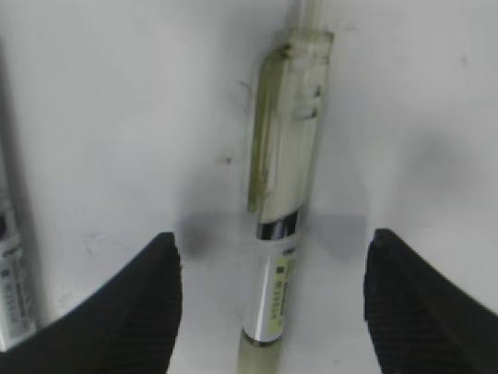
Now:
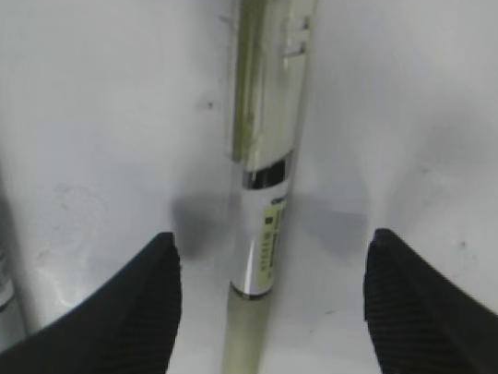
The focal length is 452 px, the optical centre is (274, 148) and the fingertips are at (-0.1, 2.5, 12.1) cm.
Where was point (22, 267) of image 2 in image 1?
[46, 309]
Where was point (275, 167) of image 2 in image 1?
[287, 219]
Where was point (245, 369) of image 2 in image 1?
out of view
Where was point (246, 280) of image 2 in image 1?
[257, 327]
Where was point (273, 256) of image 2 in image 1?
[284, 304]
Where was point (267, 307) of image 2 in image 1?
[277, 354]
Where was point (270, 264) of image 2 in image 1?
[281, 312]
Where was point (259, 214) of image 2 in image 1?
[271, 264]
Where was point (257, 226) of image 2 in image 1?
[269, 275]
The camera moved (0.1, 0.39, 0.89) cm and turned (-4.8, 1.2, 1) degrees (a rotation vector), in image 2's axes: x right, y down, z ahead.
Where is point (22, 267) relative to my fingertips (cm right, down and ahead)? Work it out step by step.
Match in image 1: (46, 309)
Lens distortion: small
Without the rotation = (46, 309) rotated by (4.8, -1.2, -1) degrees = (43, 273)
Shift in x = 43 - 22 = 21 px
Pixels from centre = 43 - 274 = -231 px
Depth = (focal length * move right - pixels from centre * move ahead) / shift = (452 * 0.1 - (-231) * 0.89) / 21 = (45.2 - (-205.59)) / 21 = 250.79 / 21 = 11.9 cm
Right of the camera = (x - centre x) * depth / focal length = (22 - 274) * 11.9 / 452 = -6.6 cm
Down from the camera = (y - centre y) * depth / focal length = (267 - 148) * 11.9 / 452 = 3.1 cm
From the fingertips = (right, down, depth) - fingertips = (-6.6, 3.1, 11.9) - (-0.1, 2.5, 12.1) = (-6.5, 0.6, -0.2) cm
Between the fingers? no
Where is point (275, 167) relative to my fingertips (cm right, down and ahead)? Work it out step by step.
Match in image 1: (287, 219)
Lens distortion: small
Without the rotation = (287, 219) rotated by (4.8, -1.2, -1) degrees = (278, 180)
Shift in y = 180 - 167 = 13 px
Pixels from centre = 180 - 148 = 32 px
Depth = (focal length * move down - pixels from centre * move ahead) / shift = (452 * 0.39 - 32 * 0.89) / 13 = (176.28 - 28.48) / 13 = 147.8 / 13 = 11.4 cm
Right of the camera = (x - centre x) * depth / focal length = (275 - 274) * 11.4 / 452 = 0.0 cm
Down from the camera = (y - centre y) * depth / focal length = (167 - 148) * 11.4 / 452 = 0.5 cm
From the fingertips = (right, down, depth) - fingertips = (0.0, 0.5, 11.4) - (-0.1, 2.5, 12.1) = (0.1, -2.0, -0.7) cm
Between the fingers? no
